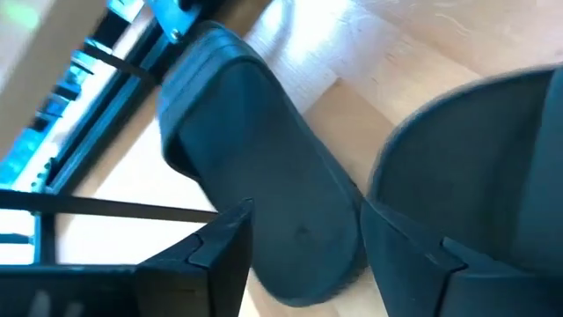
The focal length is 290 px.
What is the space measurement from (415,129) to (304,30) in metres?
0.132

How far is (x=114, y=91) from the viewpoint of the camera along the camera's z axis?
363 mm

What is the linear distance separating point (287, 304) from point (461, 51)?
0.169 meters

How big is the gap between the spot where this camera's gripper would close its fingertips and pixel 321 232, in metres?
0.052

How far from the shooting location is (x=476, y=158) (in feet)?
0.429

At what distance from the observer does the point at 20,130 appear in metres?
0.100

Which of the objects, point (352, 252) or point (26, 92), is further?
point (352, 252)

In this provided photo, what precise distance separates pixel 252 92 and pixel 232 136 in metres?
0.033

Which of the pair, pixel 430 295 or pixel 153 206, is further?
pixel 153 206

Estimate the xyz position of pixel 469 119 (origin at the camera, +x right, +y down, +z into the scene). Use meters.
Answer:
(0.088, -0.020, 0.134)

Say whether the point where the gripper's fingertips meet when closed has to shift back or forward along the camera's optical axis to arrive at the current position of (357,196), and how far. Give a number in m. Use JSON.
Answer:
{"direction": "forward", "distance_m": 0.046}

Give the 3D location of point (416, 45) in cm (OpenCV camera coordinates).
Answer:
(8.0, -7.0, 17.0)

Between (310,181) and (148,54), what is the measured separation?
0.908ft

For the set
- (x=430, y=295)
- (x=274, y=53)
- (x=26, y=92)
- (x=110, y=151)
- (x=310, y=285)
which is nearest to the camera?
(x=430, y=295)

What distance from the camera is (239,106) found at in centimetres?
19.0

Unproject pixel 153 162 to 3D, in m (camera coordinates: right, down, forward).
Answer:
(-0.135, 0.001, 0.293)

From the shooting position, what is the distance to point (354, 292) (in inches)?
5.95

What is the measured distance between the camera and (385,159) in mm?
143

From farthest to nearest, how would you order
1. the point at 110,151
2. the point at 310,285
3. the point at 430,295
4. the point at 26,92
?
the point at 110,151 → the point at 310,285 → the point at 26,92 → the point at 430,295

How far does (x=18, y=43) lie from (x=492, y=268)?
0.144 metres

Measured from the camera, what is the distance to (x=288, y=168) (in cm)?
17.2

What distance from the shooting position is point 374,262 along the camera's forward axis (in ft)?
0.304

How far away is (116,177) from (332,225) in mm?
282

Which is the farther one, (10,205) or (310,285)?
(310,285)

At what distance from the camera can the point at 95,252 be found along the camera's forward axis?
1.006 ft

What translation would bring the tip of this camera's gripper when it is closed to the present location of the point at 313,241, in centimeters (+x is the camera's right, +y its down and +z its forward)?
(0.6, 2.5, 4.7)

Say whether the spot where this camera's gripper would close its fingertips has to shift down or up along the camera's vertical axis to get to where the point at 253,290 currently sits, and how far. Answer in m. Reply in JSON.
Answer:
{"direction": "down", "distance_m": 0.065}
